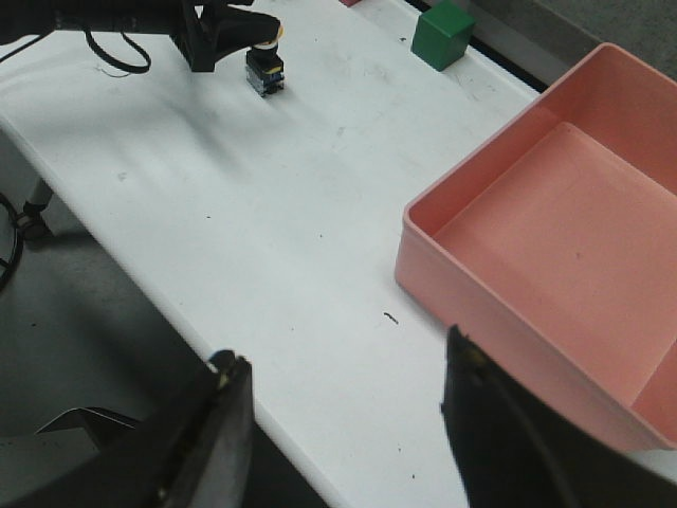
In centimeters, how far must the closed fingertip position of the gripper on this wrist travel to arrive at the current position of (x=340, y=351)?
32.6

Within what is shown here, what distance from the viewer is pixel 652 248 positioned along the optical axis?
1.690 feet

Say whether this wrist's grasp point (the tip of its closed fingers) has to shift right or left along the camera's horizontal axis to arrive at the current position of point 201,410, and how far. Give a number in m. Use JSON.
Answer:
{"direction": "left", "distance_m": 0.025}

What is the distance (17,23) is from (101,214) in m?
0.164

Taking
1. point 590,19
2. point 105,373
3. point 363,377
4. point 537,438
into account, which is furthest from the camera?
point 105,373

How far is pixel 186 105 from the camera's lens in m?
0.557

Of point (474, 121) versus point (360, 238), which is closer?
point (360, 238)

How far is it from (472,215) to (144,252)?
12.22 inches

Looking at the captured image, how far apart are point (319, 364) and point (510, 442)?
362 millimetres

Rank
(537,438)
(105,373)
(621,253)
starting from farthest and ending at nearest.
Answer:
(105,373) > (621,253) > (537,438)

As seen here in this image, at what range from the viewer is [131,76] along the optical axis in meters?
0.568

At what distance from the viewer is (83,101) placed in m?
0.543

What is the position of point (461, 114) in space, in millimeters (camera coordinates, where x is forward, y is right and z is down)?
(590, 143, -143)

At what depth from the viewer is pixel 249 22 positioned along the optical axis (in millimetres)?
478

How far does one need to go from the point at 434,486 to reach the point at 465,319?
0.127 metres

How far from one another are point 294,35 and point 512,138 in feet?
0.995

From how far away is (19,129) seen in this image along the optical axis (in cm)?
51.6

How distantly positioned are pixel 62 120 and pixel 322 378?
36.6 centimetres

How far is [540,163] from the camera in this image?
0.557m

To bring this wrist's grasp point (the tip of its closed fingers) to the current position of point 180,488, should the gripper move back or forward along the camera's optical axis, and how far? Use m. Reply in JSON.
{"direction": "back", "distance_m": 0.044}

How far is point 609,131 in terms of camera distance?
1.844 ft

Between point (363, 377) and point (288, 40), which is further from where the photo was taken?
point (288, 40)

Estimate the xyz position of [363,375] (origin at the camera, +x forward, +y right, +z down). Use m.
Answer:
(0.429, 0.023, 0.110)

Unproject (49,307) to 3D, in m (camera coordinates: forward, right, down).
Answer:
(1.251, -0.682, 0.157)

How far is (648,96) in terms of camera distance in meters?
0.511

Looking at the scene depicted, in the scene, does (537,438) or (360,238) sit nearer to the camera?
(537,438)

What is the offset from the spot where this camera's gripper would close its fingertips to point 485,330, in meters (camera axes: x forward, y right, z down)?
(0.288, 0.113, 0.037)
